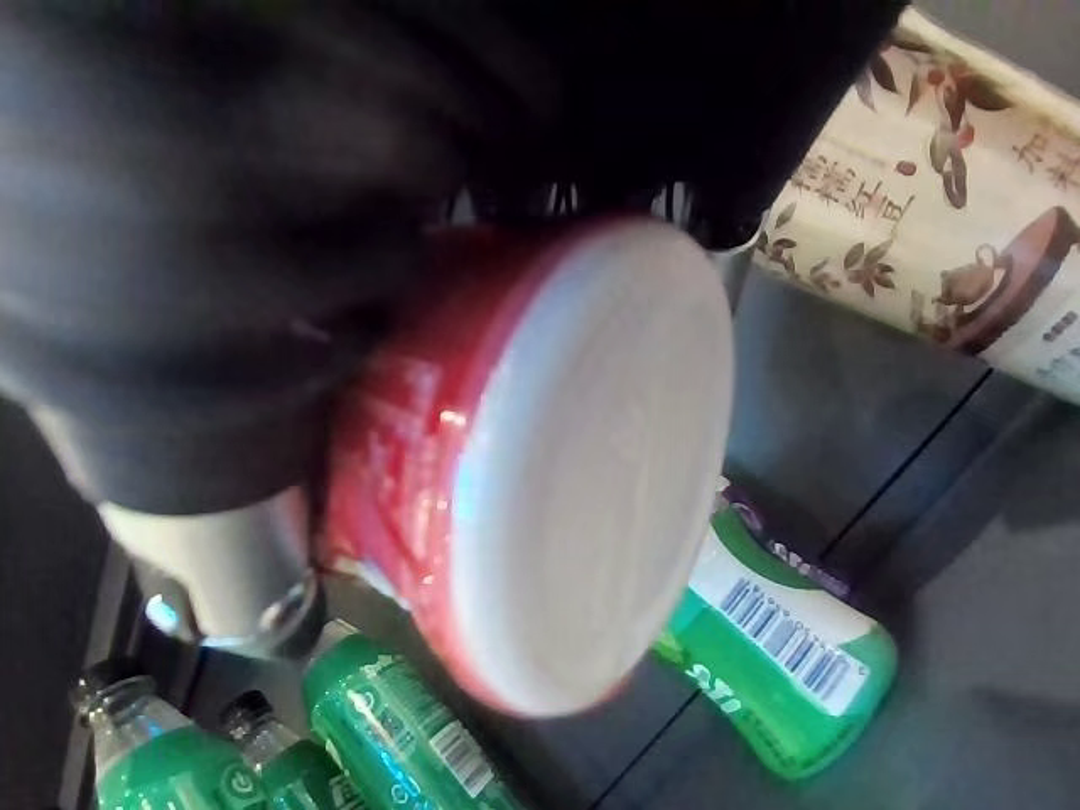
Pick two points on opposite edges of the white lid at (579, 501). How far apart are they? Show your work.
Real size ≈ 6.6 cm
Endpoints: (511, 707), (671, 228)
Size in the image = √((671 − 511)² + (707 − 228)²) = 505 px
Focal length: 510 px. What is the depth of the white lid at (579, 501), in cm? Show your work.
Depth = focal length × real size ÷ size in the image = 510 × 6.6 ÷ 505 = 6.7 cm
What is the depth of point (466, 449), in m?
0.06
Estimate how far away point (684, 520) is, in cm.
8.5
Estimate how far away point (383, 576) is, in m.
0.07
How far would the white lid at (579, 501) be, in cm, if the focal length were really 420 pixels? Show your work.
Depth = focal length × real size ÷ size in the image = 420 × 6.6 ÷ 505 = 5.5 cm
